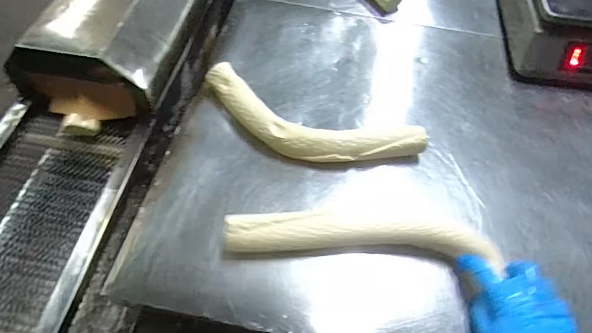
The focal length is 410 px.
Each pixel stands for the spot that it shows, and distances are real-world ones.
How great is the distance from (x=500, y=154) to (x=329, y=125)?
0.872 ft

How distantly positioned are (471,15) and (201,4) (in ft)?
1.691

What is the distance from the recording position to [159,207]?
54.6 cm

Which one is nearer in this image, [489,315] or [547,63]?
[489,315]

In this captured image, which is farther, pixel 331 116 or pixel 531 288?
pixel 331 116

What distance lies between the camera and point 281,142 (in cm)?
57.9

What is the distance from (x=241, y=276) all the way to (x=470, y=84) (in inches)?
19.84

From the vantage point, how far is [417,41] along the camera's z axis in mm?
744

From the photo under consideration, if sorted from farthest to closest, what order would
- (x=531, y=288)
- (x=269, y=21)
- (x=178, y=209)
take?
(x=269, y=21), (x=178, y=209), (x=531, y=288)

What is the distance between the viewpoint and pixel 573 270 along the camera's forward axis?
524 mm

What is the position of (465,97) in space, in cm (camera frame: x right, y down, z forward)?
(28.6, -11.7, 68.4)

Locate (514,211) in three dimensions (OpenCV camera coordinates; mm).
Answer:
(306, 63, 568)

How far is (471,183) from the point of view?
0.594m

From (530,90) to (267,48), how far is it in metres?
0.460

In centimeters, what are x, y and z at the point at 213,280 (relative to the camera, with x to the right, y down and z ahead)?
(-10.1, 14.0, 49.6)

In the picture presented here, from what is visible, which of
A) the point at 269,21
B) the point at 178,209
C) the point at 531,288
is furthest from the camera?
the point at 269,21

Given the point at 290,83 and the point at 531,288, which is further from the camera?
the point at 290,83

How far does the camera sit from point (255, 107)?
593 mm

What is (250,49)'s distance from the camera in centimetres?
70.5

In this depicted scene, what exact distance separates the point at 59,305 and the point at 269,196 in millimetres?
279

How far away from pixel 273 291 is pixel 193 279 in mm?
99

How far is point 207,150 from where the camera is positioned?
1.975 ft

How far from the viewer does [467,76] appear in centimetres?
70.8
